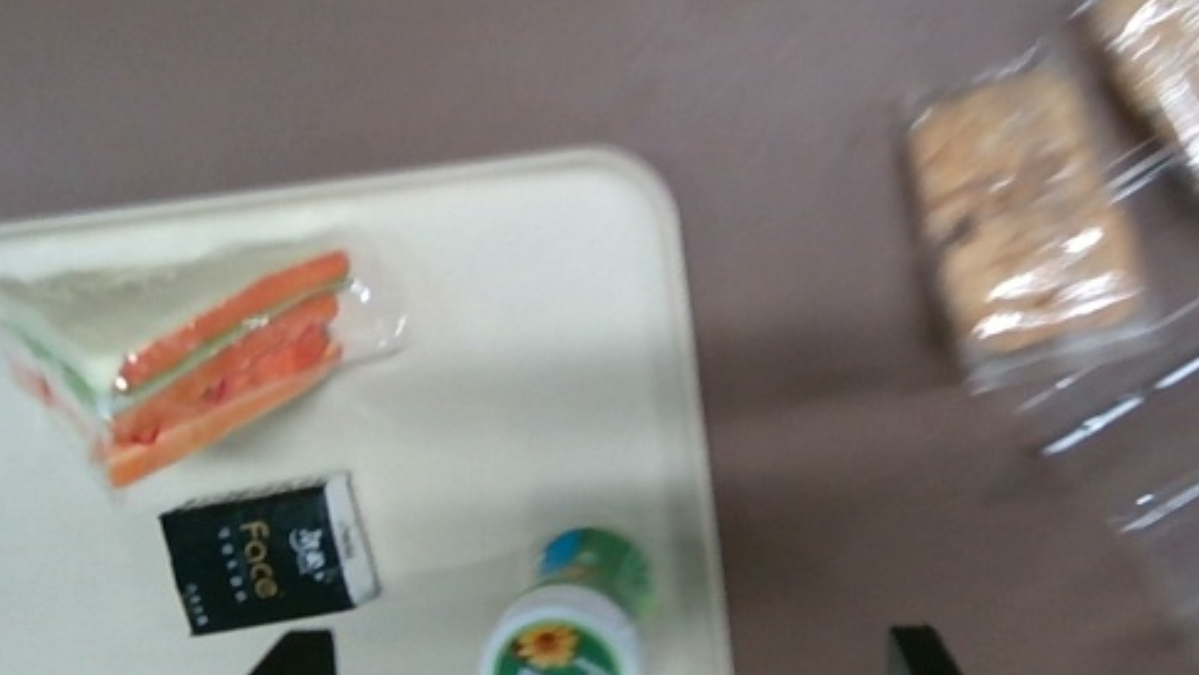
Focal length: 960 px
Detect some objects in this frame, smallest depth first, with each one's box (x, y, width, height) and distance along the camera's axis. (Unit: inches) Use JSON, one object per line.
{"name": "clear plastic packaging", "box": [907, 64, 240, 322], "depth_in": 12.9}
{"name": "black small box", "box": [161, 475, 217, 160], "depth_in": 15.0}

